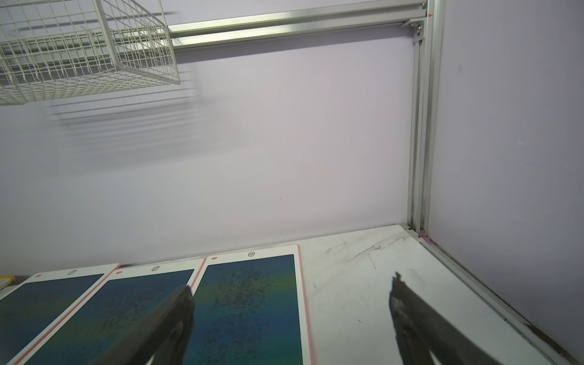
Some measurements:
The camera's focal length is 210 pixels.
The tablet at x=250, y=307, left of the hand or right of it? Left
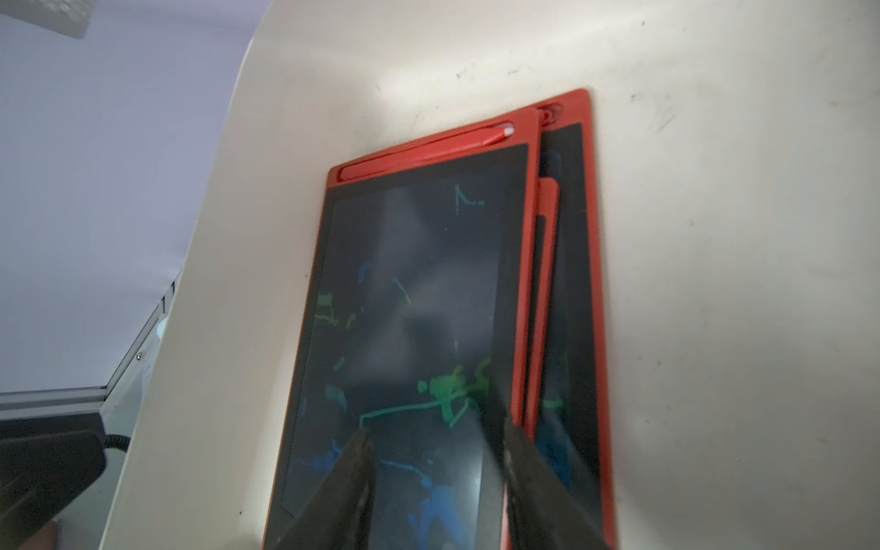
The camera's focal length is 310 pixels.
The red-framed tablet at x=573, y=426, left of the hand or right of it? Right
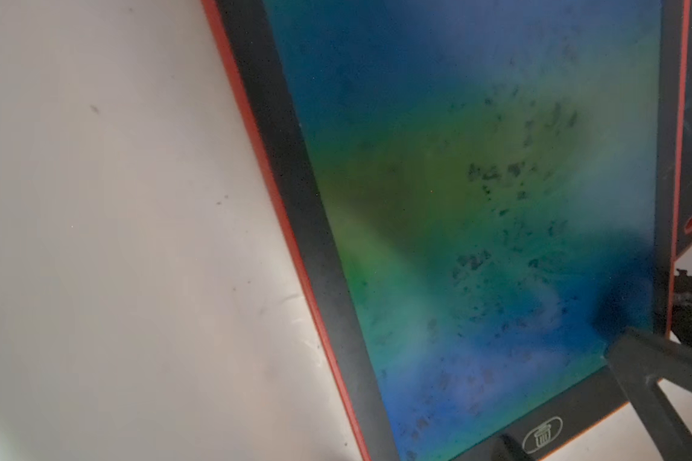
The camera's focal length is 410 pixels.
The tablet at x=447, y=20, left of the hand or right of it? Right
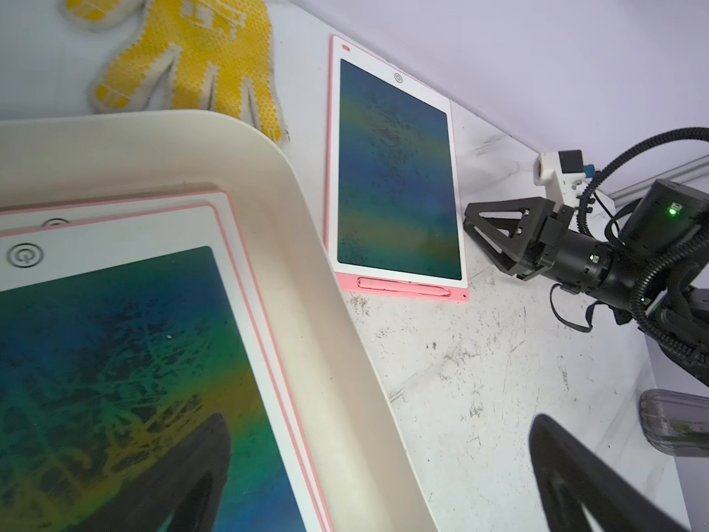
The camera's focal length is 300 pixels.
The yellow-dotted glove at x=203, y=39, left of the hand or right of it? Left
